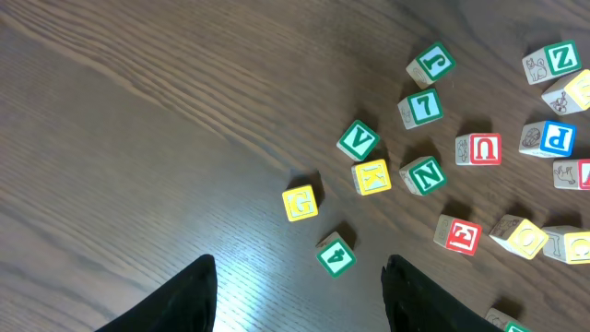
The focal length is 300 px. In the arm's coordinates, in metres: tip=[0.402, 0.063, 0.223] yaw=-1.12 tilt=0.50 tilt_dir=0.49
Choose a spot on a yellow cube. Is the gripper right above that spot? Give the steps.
Yellow cube: at (298, 196)
Where the gripper would land: (299, 209)
Offset right in the image ≈ -0.002 m
Offset up in the image ≈ 0.013 m
Image right, in the arm's axes = (cos(yaw), sin(yaw)) = (cos(-1.12), sin(-1.12)) = (0.436, -0.900)
Image up, in the arm's axes = (-sin(yaw), cos(yaw)) = (0.900, 0.436)
Move = offset right × image right + offset up × image up = -0.002 × (0.436, -0.900) + 0.013 × (0.900, 0.436) = (0.011, 0.007) m
Goal = tip + move = (0.402, 0.063) + (0.011, 0.007) = (0.413, 0.070) m
Distance to move = √(0.011² + 0.007²) = 0.013 m
Lined up (within 0.02 m)? 0.013 < 0.02, so yes
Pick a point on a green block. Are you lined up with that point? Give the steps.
Green block: at (359, 139)
Where the gripper would land: (299, 209)
Offset right in the image ≈ 0.059 m
Offset up in the image ≈ 0.069 m
Image right, in the arm's axes = (cos(yaw), sin(yaw)) = (cos(-1.12), sin(-1.12)) = (0.436, -0.900)
Image up, in the arm's axes = (-sin(yaw), cos(yaw)) = (0.900, 0.436)
Move = offset right × image right + offset up × image up = 0.059 × (0.436, -0.900) + 0.069 × (0.900, 0.436) = (0.088, -0.023) m
Goal = tip + move = (0.402, 0.063) + (0.088, -0.023) = (0.490, 0.040) m
Distance to move = √(0.088² + (-0.023)²) = 0.091 m
Lined up (within 0.02 m)? 0.091 ≥ 0.02, so no
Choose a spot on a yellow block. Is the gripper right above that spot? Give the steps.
Yellow block: at (527, 240)
Where the gripper would land: (299, 209)
Offset right in the image ≈ 0.221 m
Offset up in the image ≈ -0.026 m
Image right, in the arm's axes = (cos(yaw), sin(yaw)) = (cos(-1.12), sin(-1.12)) = (0.436, -0.900)
Image up, in the arm's axes = (-sin(yaw), cos(yaw)) = (0.900, 0.436)
Move = offset right × image right + offset up × image up = 0.221 × (0.436, -0.900) + (-0.026) × (0.900, 0.436) = (0.073, -0.210) m
Goal = tip + move = (0.402, 0.063) + (0.073, -0.210) = (0.475, -0.147) m
Distance to move = √(0.073² + (-0.210)²) = 0.222 m
Lined up (within 0.02 m)? 0.222 ≥ 0.02, so no
